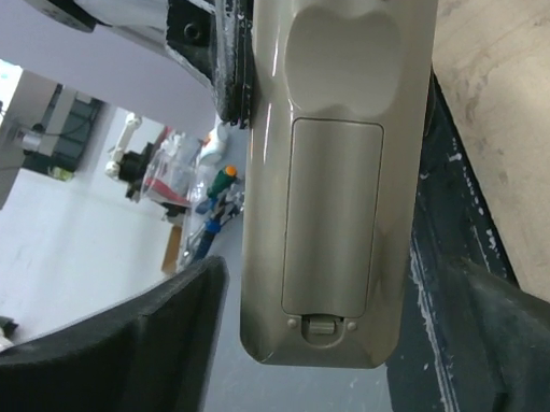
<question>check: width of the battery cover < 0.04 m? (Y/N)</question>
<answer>Y.</answer>
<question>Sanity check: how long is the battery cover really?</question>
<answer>0.054 m.</answer>
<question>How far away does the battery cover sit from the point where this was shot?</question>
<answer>0.127 m.</answer>
